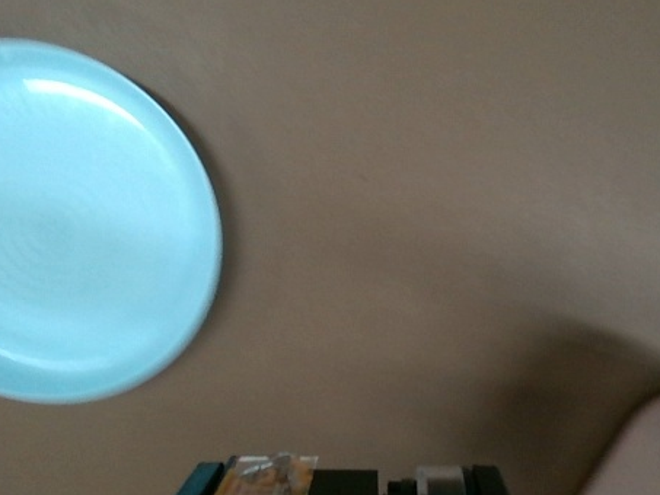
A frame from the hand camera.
Taking depth into account, what's the distance between point x=287, y=440 and point x=367, y=475?
approx. 8.7 inches

Point to a blue plate.
x=59, y=214

Where along the depth axis is point x=35, y=226, counting from the camera?
approx. 12.5 inches

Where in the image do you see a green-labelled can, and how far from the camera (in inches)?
not found

